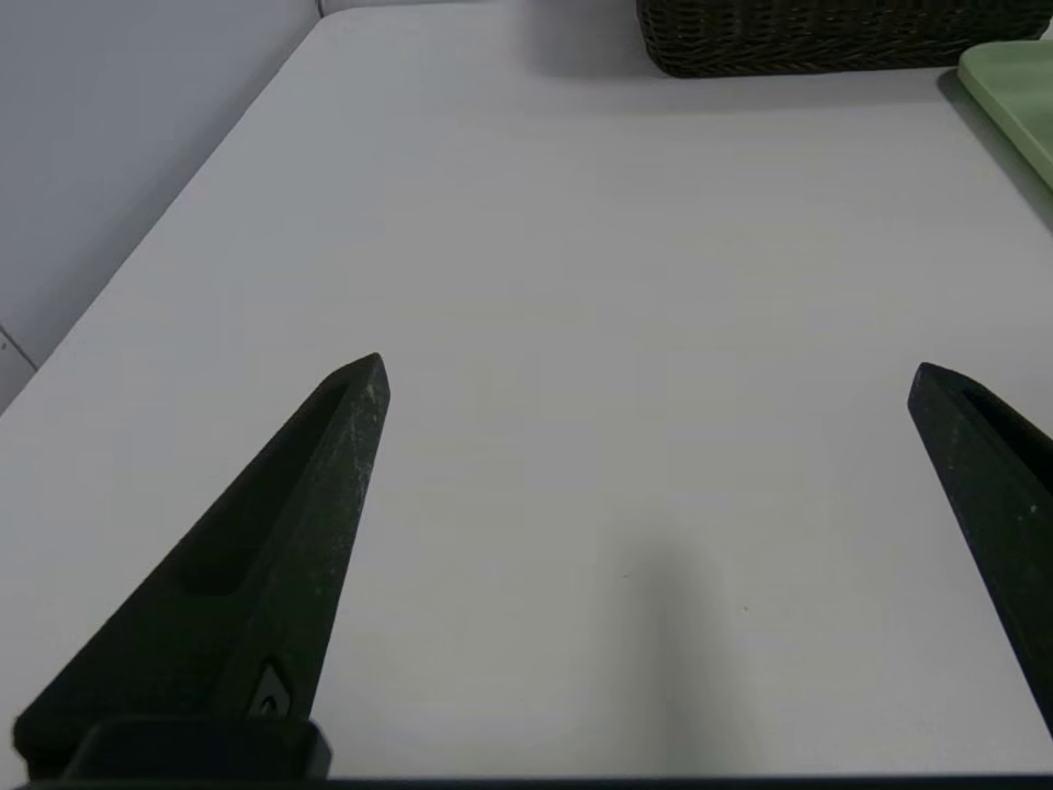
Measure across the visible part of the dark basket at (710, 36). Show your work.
Actual span ≈ 23.5 cm
Opposite edges: (644, 38), (1034, 38)
Span in the image = 1034 - 644 = 390 px
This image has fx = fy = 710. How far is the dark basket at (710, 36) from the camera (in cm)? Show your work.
Distance from the camera = focal length * actual span / span in the image = 710 * 23.5 / 390 = 42.8 cm
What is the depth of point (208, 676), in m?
0.064
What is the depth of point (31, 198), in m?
0.290
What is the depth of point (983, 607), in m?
0.187
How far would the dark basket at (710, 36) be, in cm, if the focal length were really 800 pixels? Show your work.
Distance from the camera = focal length * actual span / span in the image = 800 * 23.5 / 390 = 48.2 cm
